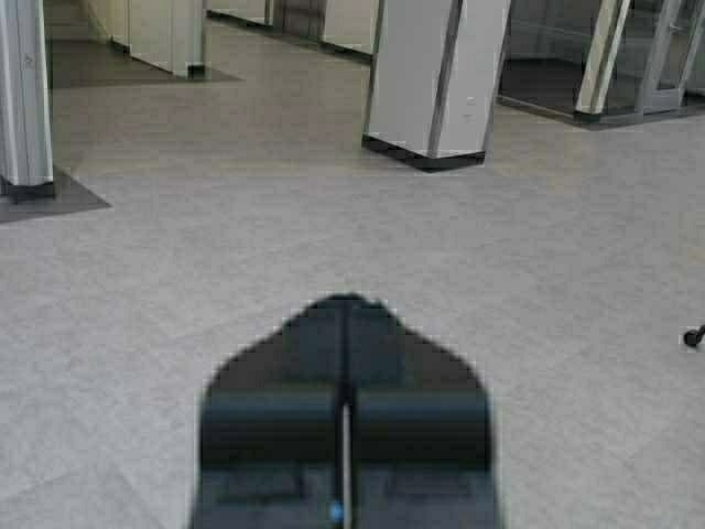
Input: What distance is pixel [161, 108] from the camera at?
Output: 525.9 cm
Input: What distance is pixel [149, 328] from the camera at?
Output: 247.4 cm
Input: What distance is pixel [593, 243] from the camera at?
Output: 374.6 cm
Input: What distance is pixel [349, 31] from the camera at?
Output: 874.8 cm
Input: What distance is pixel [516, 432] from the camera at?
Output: 215.8 cm
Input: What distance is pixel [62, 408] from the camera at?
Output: 203.5 cm
